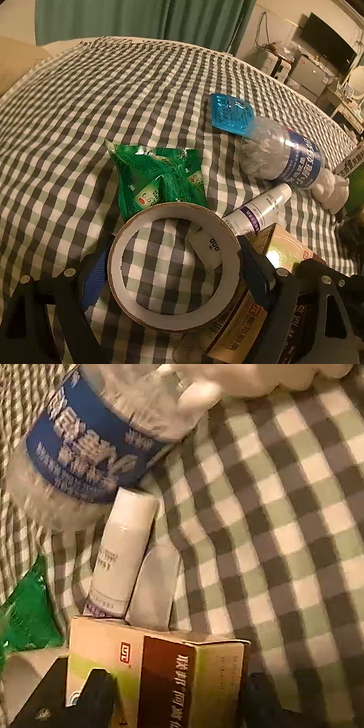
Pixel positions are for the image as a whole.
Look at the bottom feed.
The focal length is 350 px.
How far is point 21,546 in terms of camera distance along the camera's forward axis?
10.50 inches

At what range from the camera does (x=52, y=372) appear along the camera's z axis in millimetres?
301

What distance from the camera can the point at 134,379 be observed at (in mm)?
131

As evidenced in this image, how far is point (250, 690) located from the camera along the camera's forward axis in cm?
10.0

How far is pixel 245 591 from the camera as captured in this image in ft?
0.402

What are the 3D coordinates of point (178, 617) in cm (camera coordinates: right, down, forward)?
(-0.1, 2.9, 14.1)

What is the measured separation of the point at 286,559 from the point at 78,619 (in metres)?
0.083

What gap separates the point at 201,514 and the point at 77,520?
6.5 cm

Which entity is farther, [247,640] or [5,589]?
[5,589]

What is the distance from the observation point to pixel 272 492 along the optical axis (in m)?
0.122

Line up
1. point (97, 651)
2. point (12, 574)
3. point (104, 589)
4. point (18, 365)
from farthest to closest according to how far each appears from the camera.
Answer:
1. point (18, 365)
2. point (12, 574)
3. point (104, 589)
4. point (97, 651)

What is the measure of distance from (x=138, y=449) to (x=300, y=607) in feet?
0.284

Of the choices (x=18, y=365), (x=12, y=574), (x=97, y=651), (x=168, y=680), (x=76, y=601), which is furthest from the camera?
(x=18, y=365)

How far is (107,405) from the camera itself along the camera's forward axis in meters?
0.125

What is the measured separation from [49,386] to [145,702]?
30.5 cm

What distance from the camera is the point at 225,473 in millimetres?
134

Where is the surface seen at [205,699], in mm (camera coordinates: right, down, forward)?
(7, 45, 96)

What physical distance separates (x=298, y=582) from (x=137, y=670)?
60 millimetres

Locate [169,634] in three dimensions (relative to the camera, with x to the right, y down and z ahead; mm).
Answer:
(-4, 29, 114)

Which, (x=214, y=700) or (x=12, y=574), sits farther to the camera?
(x=12, y=574)

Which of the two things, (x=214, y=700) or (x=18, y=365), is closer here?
(x=214, y=700)

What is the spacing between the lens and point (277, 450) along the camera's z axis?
12.2 centimetres

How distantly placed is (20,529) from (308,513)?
24.0 centimetres
